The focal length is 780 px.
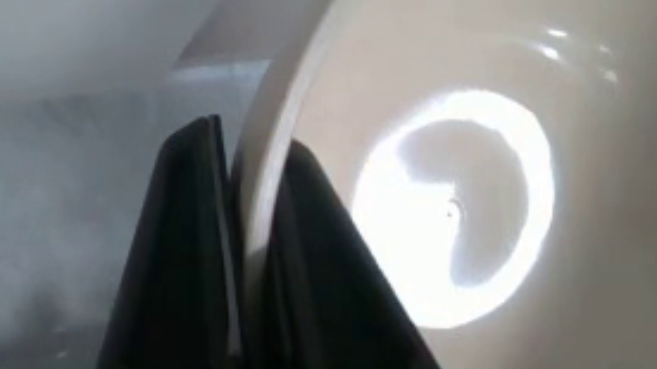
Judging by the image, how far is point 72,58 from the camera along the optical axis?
24.64 inches

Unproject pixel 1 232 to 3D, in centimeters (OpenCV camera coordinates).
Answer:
(-33.7, 4.9, 75.6)

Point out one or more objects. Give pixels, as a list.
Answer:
- bowl (610,179)

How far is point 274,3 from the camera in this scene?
0.807 m

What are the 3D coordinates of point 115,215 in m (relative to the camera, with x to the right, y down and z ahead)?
(-0.231, 0.034, 0.817)

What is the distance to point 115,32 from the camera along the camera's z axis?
589 millimetres

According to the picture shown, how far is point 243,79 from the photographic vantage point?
2.977 feet

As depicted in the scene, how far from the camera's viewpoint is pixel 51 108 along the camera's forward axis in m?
0.800

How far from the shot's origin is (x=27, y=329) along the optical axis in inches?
29.76

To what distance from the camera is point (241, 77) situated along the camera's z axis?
0.907 meters

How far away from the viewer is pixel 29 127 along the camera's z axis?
786 millimetres
